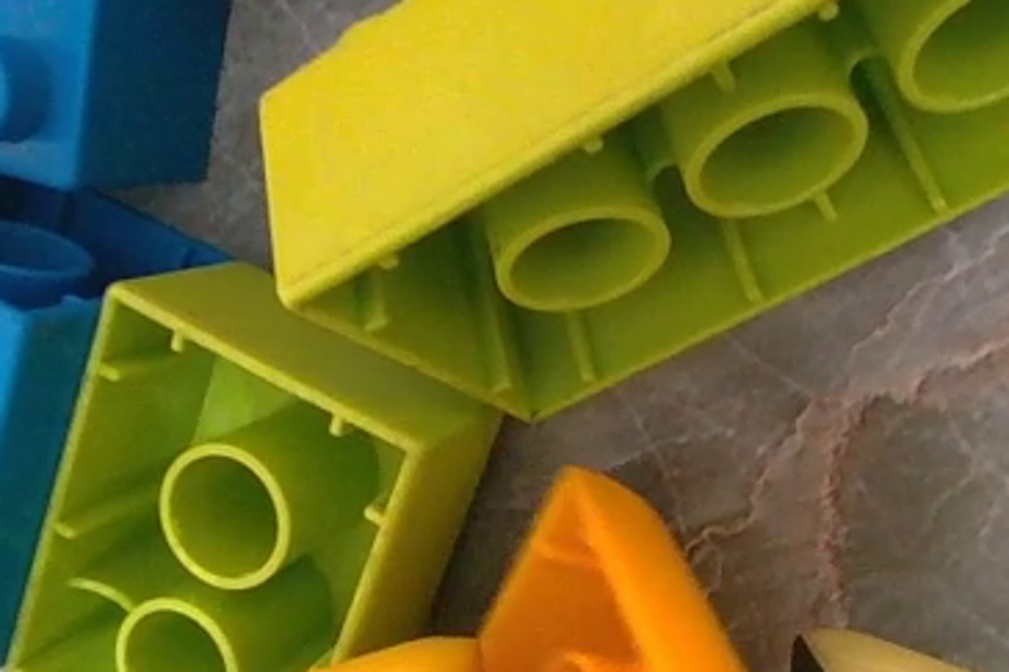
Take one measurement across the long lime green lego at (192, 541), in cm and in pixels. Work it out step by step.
Actual span: about 3.5 cm
Endpoints: (54, 504), (427, 606)
Span in pixels = sqrt((427 - 54)^2 + (606 - 504)^2) = 387 px
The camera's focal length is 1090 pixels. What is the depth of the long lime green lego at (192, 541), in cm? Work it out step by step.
Depth = focal length * actual span / span in pixels = 1090 * 3.5 / 387 = 9.9 cm
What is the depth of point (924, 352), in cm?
9.6
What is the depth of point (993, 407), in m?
0.095
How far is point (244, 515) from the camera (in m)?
0.100
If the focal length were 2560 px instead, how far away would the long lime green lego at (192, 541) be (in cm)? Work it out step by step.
Depth = focal length * actual span / span in pixels = 2560 * 3.5 / 387 = 23.2 cm
